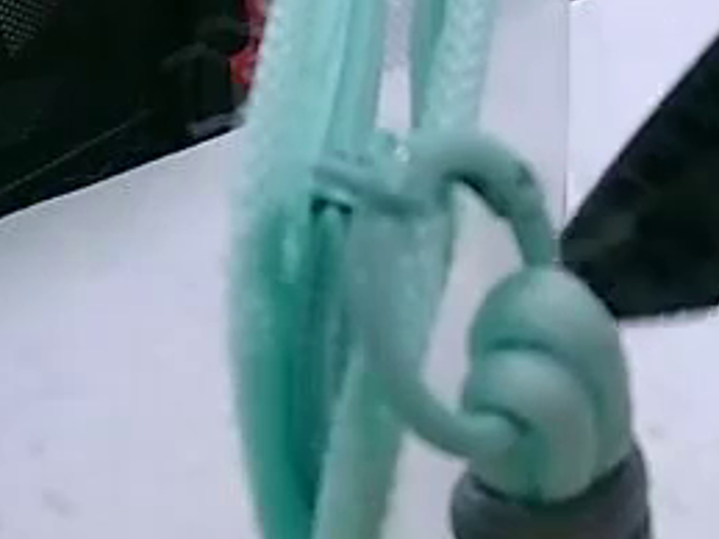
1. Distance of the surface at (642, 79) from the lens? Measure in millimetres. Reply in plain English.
The depth of the surface at (642, 79) is 571 mm.
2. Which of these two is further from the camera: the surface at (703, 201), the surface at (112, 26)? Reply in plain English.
As for the surface at (703, 201) and the surface at (112, 26), the farther away is the surface at (112, 26).
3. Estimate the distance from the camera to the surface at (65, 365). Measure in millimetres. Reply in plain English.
Looking through the camera, the surface at (65, 365) is about 436 mm away.
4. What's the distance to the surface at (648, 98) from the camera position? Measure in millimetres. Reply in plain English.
The distance from the camera to the surface at (648, 98) is 556 mm.
